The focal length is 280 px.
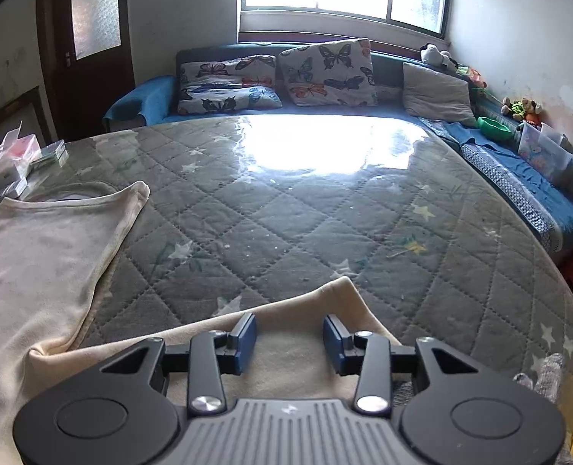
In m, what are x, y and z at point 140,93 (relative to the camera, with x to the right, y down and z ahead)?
(-0.768, -0.745, 1.210)

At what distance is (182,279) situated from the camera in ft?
0.66

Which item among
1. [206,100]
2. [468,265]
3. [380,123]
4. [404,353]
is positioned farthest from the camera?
[206,100]

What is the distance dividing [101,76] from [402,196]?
255.8 centimetres

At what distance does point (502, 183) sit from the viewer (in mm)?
1116

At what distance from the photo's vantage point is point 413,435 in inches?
1.52

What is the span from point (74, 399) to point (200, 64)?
6.418ft

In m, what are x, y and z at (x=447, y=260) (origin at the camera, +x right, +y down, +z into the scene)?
(0.143, 0.023, 0.220)

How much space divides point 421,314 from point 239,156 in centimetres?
27.8

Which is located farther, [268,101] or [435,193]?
[268,101]

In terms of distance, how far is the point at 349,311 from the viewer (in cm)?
15.3

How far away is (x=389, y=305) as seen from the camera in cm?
18.5

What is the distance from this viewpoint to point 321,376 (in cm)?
13.3

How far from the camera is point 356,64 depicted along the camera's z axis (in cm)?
159.8

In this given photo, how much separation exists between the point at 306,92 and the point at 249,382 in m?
1.79

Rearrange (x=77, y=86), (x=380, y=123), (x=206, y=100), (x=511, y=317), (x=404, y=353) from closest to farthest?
(x=404, y=353) < (x=511, y=317) < (x=380, y=123) < (x=206, y=100) < (x=77, y=86)

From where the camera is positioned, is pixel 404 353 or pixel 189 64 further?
pixel 189 64

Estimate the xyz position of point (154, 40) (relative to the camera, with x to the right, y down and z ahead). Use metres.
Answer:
(-0.944, -1.395, 1.500)

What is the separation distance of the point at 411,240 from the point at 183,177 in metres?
0.26

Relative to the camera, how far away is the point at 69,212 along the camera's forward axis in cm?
26.3

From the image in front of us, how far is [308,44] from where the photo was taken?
1.64 metres

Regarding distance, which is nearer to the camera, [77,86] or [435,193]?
[435,193]

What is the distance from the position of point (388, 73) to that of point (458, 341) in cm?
207.9
